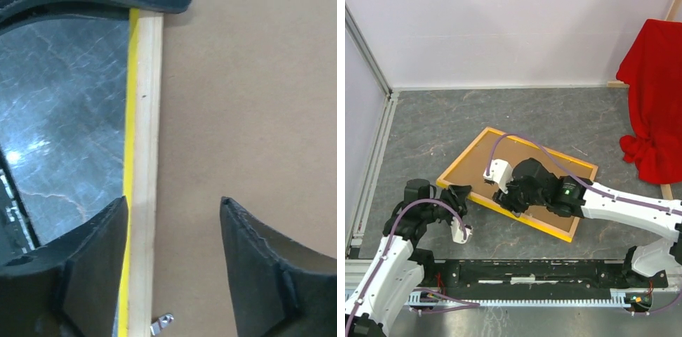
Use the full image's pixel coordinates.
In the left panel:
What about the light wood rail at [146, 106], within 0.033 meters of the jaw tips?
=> No.
